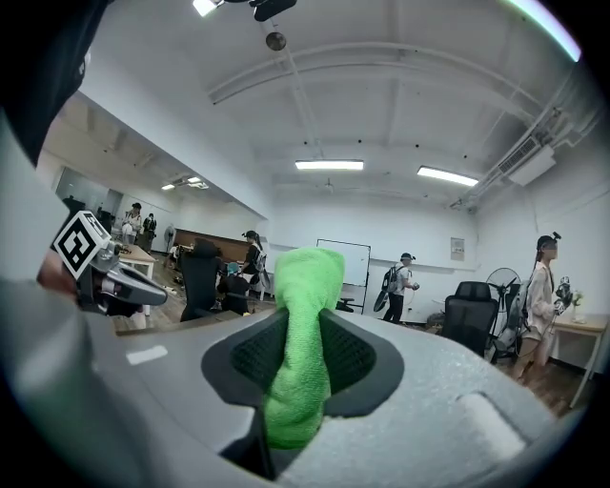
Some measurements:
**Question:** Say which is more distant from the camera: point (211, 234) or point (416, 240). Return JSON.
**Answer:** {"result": "point (211, 234)"}

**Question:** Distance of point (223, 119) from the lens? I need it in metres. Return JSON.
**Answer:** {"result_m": 1.89}

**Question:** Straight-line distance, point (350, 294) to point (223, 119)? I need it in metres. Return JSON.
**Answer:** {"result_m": 4.24}

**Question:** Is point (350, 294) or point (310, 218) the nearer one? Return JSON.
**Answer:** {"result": "point (350, 294)"}

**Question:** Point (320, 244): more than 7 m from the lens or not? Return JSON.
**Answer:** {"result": false}

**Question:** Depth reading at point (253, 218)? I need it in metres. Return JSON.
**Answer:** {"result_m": 4.07}

